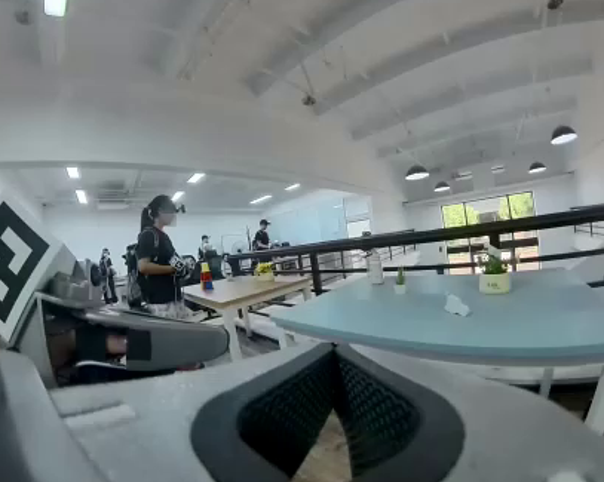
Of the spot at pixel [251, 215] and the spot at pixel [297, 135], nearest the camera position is the spot at pixel [297, 135].
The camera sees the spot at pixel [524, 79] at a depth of 2.28m.
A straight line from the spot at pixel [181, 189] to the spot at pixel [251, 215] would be 2.00m long.
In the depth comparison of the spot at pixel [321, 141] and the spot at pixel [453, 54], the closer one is the spot at pixel [453, 54].
